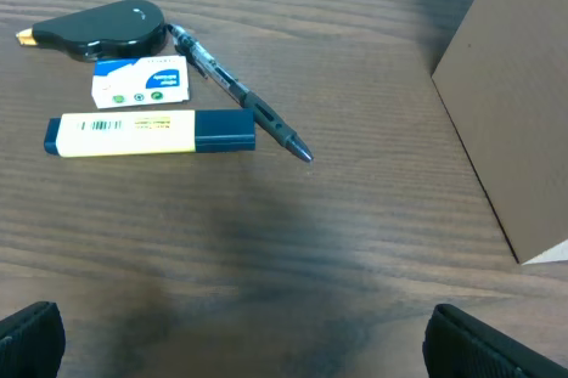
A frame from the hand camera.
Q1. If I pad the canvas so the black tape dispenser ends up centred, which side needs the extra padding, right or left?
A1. left

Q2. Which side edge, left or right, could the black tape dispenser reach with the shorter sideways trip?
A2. left

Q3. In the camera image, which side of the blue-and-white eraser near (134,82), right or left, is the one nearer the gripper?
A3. right

